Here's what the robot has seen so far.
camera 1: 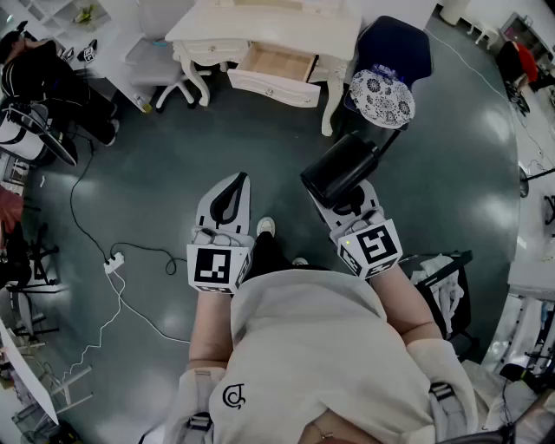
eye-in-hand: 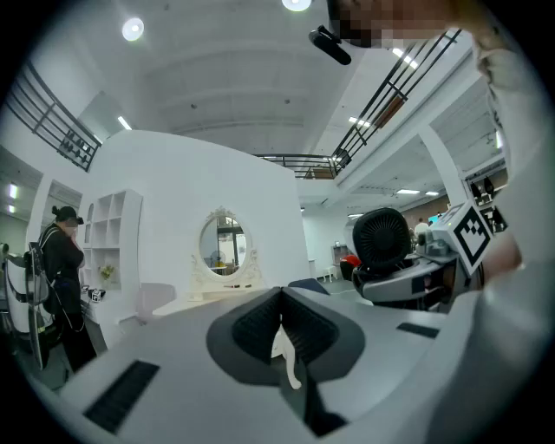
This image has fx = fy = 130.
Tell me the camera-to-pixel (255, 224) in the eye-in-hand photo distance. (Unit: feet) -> 4.1
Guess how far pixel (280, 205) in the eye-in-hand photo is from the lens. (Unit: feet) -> 4.4
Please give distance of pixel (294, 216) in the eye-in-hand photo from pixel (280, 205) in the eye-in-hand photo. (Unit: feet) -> 0.6
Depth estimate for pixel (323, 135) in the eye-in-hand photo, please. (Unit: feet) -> 13.9
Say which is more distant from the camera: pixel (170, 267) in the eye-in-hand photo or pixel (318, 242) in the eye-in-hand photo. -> pixel (318, 242) in the eye-in-hand photo
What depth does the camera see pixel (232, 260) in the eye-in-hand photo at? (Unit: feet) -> 3.8
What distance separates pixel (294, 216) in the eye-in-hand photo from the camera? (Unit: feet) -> 4.4
